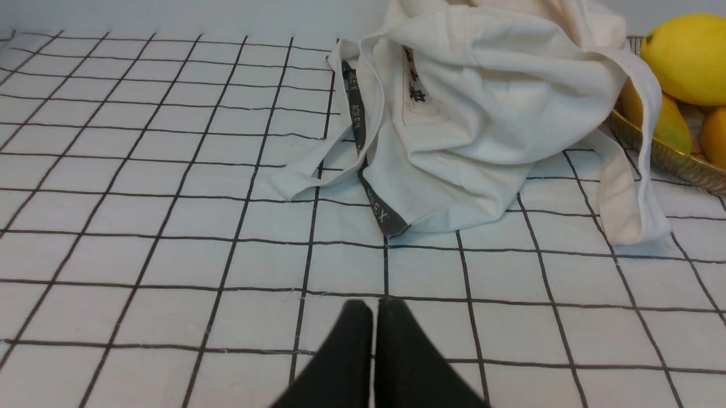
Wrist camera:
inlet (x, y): Not in the image
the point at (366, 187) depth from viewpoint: 0.345 m
